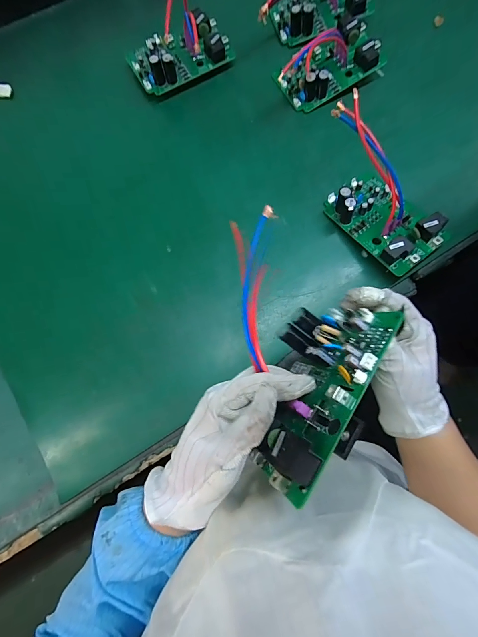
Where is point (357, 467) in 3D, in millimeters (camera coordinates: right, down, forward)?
(110, 139, 295)

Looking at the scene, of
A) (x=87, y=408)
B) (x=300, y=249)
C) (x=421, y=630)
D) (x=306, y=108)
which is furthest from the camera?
(x=306, y=108)

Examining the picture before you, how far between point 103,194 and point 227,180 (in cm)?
18.8

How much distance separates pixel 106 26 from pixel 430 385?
0.752m

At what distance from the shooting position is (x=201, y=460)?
21.9cm

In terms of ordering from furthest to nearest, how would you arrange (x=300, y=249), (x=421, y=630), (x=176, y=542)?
(x=300, y=249) → (x=176, y=542) → (x=421, y=630)

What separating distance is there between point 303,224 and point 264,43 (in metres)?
0.362

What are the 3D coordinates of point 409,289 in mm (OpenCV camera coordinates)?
(243, -42, 452)

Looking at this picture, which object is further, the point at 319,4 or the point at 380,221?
the point at 319,4

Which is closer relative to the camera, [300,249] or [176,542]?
[176,542]

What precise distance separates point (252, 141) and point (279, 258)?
0.203 metres

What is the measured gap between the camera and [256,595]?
6.97 inches

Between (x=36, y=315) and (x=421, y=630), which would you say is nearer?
(x=421, y=630)

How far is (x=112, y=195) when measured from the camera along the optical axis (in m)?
0.480

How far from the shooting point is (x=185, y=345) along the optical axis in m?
0.437

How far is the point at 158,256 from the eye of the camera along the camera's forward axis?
1.497 ft

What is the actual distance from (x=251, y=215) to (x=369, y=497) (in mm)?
381

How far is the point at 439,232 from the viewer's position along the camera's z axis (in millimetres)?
423

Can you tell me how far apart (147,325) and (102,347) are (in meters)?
0.065

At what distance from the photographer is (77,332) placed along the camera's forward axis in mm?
427

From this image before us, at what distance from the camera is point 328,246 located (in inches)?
18.16

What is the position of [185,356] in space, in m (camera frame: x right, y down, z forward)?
(-0.074, 0.053, 0.436)

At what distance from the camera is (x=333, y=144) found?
1.630ft
